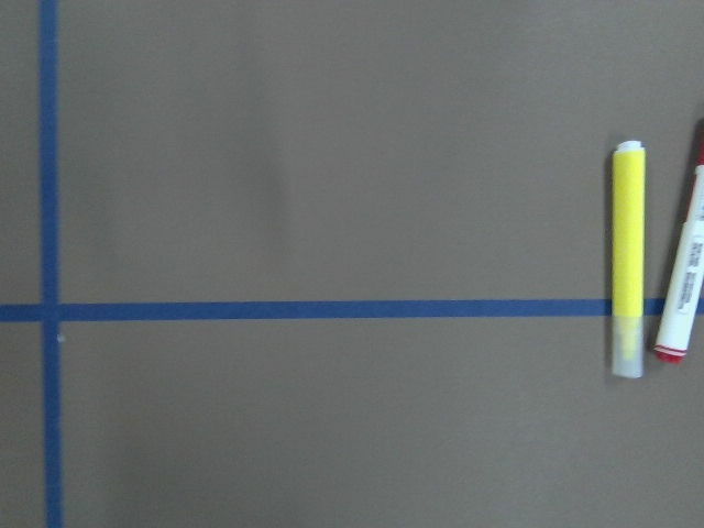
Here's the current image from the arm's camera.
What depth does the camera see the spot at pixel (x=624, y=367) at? Around 30.9cm
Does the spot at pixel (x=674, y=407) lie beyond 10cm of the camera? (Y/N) Y
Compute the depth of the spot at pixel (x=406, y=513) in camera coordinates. Around 30.6cm
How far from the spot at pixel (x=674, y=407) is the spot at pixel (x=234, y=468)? Around 27.0cm
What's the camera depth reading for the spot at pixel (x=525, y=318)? Around 30.3cm
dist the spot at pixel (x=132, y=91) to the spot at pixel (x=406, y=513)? Around 28.9cm
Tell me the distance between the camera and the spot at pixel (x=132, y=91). Around 28.0cm
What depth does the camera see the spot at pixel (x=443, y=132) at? Around 29.2cm
